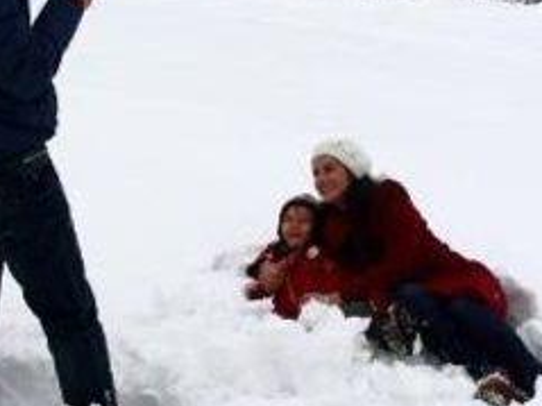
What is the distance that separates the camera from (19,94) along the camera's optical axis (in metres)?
2.81

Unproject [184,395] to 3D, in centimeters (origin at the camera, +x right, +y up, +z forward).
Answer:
(-24, -53, 348)

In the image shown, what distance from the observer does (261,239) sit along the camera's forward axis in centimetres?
503

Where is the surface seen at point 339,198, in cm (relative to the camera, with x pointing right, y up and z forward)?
(24, 2, 442)

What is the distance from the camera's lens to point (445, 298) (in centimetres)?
393

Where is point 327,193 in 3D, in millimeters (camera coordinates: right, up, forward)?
(202, 33, 4405)

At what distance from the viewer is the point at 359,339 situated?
3905mm

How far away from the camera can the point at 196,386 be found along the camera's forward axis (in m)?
3.55

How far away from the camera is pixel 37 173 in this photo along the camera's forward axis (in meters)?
2.97

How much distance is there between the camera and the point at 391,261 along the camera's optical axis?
13.9 ft

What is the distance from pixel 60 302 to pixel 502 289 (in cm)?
186

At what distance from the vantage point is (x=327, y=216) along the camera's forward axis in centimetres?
448

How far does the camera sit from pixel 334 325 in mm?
3996
